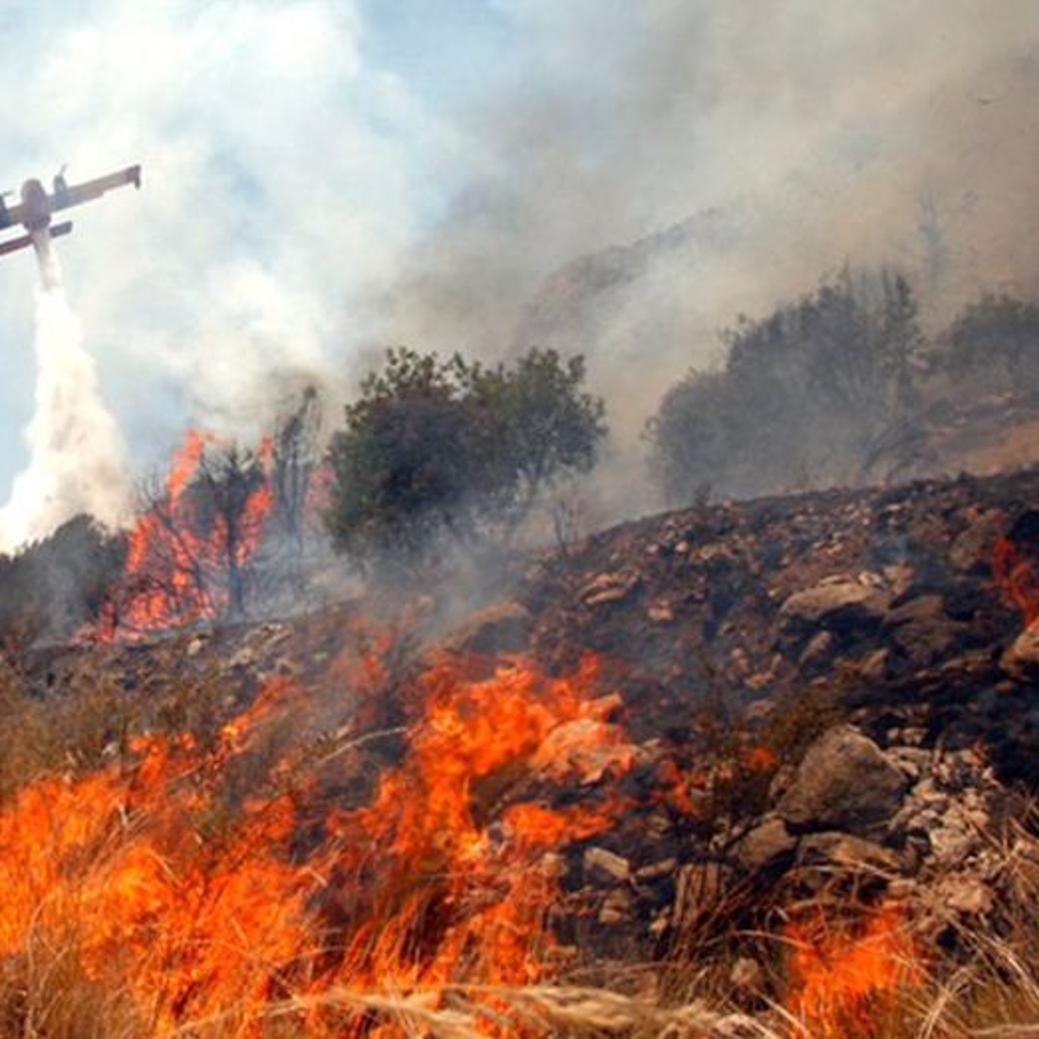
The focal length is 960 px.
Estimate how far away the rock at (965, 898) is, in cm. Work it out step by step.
Edge pixels: (936, 895), (995, 895)
Actual size ~ 33.4 cm
Size in the image = 995 - 936 = 59 px
Distance = focal length * actual size / size in the image = 960 * 33.4 / 59 = 543.5 cm
